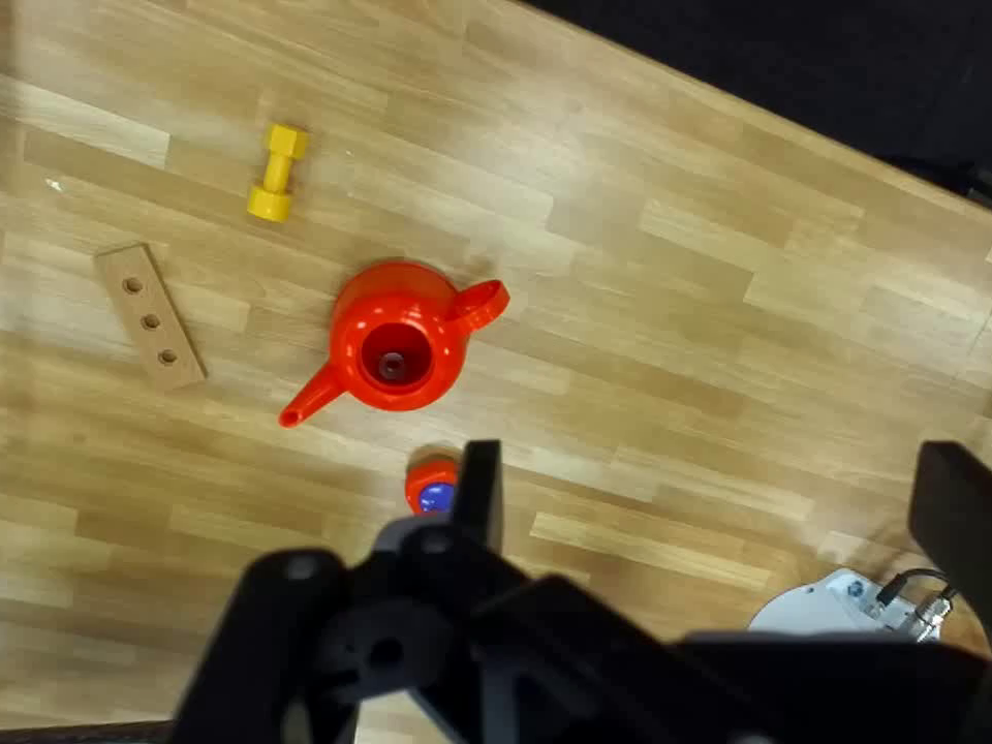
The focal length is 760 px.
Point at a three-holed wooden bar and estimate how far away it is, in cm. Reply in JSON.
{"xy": [145, 303], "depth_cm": 58.4}
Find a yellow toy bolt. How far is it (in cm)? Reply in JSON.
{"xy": [277, 171], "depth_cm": 54.7}
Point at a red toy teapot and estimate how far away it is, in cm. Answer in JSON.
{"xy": [398, 305], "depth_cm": 54.1}
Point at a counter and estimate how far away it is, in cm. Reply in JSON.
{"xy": [684, 340], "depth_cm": 66.8}
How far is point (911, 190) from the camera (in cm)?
64.2
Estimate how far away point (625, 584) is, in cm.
76.9
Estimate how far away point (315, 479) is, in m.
0.671
